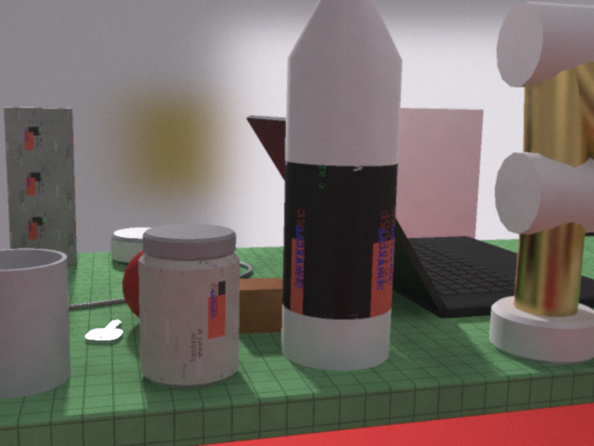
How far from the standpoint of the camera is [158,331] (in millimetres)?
471

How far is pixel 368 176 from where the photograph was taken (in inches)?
19.72

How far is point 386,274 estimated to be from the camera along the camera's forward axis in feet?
1.734

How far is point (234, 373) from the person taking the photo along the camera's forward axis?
49.6 centimetres

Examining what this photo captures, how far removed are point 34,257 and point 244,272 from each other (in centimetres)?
34.1

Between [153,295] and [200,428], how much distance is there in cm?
9.4

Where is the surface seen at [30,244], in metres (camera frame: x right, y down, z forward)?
(-0.317, 0.026, 0.817)

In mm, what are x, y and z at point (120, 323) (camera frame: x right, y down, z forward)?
(-158, 90, 614)

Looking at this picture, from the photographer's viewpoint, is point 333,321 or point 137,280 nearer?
point 333,321

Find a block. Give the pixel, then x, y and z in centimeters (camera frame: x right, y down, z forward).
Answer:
(261,305), at (-3.1, 7.2, 60.1)

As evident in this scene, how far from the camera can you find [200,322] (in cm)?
46.8

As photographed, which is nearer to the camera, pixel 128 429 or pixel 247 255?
pixel 128 429

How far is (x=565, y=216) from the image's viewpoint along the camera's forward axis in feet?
1.749

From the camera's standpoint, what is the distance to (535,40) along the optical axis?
52.2 cm

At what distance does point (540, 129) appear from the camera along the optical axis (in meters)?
0.541

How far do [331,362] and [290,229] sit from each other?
10.6 centimetres

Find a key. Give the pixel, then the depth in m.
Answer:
(105, 334), 0.579 m

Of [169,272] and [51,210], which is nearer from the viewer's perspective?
[169,272]

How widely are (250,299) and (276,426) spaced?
147 millimetres
